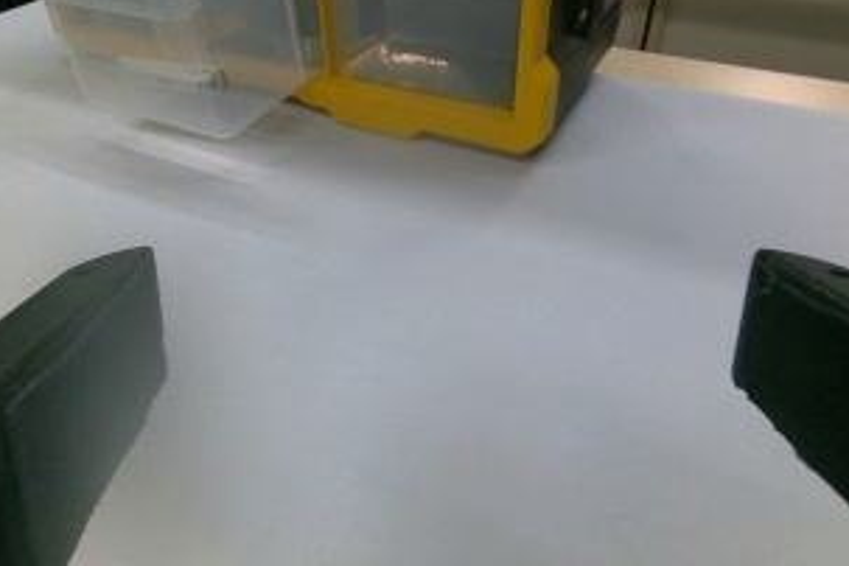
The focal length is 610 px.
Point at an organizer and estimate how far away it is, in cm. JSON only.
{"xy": [435, 9], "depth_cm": 31.5}
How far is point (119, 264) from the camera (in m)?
0.08
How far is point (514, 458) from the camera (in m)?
0.19
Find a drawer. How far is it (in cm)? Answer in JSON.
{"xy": [172, 21], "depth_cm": 27.7}
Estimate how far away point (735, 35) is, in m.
1.39
